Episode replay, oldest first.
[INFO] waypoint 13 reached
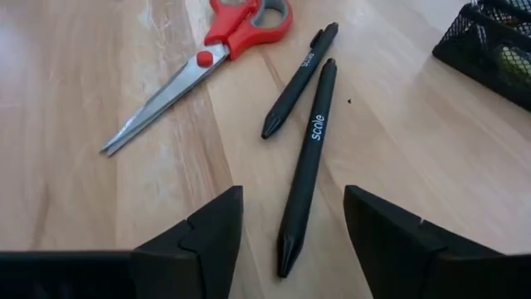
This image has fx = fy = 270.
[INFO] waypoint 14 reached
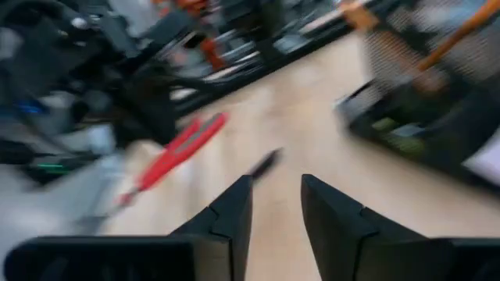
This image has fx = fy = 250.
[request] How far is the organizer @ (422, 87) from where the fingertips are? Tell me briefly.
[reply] roughly 19.9 centimetres
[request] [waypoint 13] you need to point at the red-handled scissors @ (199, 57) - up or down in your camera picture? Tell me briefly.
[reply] Up.
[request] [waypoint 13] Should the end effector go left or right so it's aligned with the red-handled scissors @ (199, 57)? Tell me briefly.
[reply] left
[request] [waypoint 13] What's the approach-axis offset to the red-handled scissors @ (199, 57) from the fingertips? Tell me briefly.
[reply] 7.0 centimetres more.
